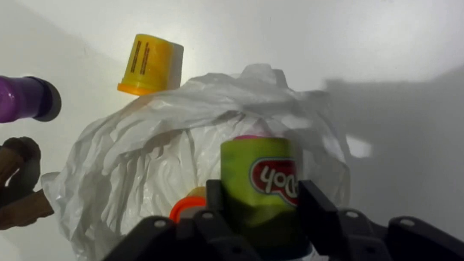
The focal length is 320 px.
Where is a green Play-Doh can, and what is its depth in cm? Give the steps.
Position in the image: (256, 166)
Edge pixels: (251, 136), (272, 260)
Size in the image = sqrt((272 - 251)^2 + (260 - 136)^2) = 126 px
Real size: about 6.0 cm
Distance from the camera = focal length * real size / size in the image = 320 * 6.0 / 126 = 15.2 cm
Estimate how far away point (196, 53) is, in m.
0.318
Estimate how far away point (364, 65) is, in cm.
30.0
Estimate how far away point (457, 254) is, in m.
0.100
